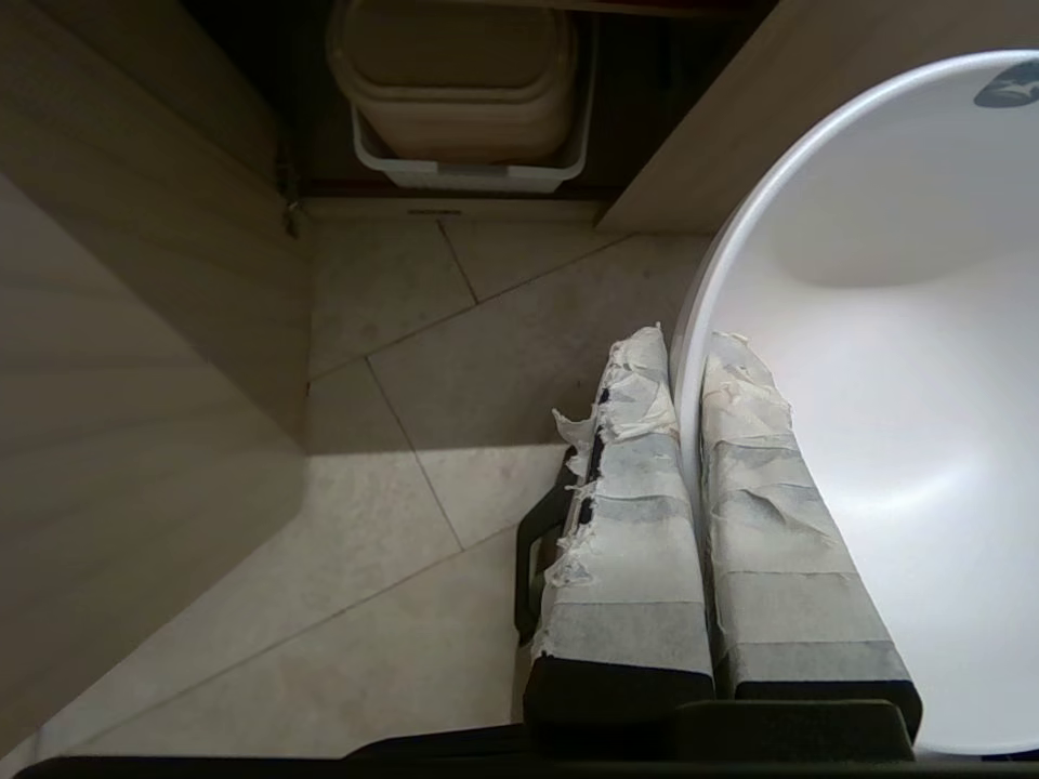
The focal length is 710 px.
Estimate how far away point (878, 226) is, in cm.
12.6
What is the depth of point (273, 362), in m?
0.835
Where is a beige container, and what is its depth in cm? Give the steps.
Position in the image: (452, 71)
Edge pixels: (334, 75), (574, 90)
Apparent size = sqrt((574 - 334)**2 + (90 - 75)**2) = 240 px
Physical size ~ 23.0 cm
Depth = focal length * physical size / apparent size = 710 * 23.0 / 240 = 68.0 cm
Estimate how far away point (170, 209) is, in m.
0.568
